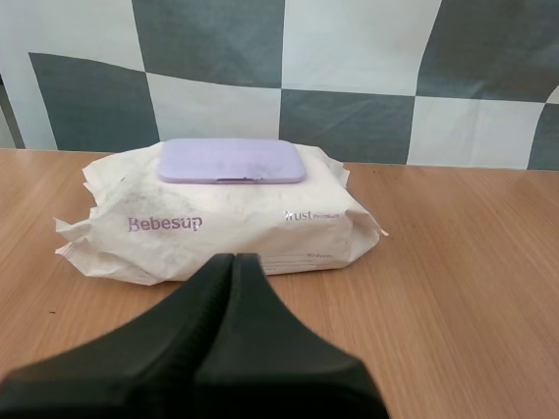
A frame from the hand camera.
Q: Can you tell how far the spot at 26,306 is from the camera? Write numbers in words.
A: Twenty-five centimetres.
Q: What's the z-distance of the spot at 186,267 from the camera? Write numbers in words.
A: Twenty-six centimetres.
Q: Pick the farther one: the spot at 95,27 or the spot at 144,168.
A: The spot at 95,27.
